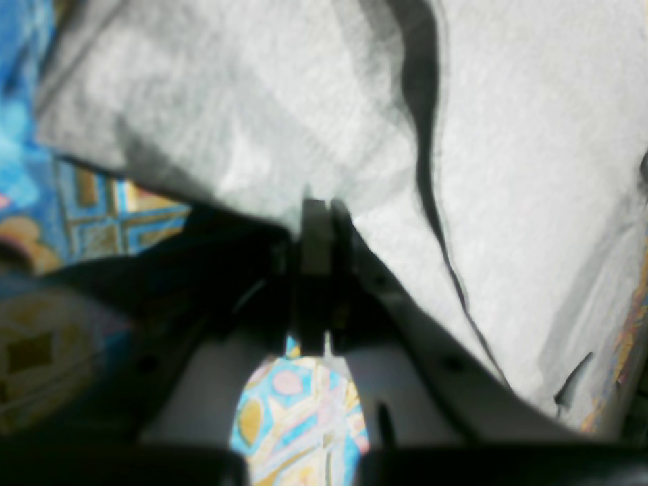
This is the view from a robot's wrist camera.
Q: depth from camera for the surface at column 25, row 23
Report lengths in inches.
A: 2.6in
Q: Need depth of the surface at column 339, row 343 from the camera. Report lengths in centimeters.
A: 10.0cm
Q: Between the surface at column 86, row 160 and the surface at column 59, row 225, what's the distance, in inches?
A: 0.6in
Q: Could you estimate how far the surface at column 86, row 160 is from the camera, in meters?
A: 0.077m
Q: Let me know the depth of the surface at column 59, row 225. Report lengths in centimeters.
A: 7.6cm
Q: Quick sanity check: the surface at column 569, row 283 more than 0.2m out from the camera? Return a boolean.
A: true
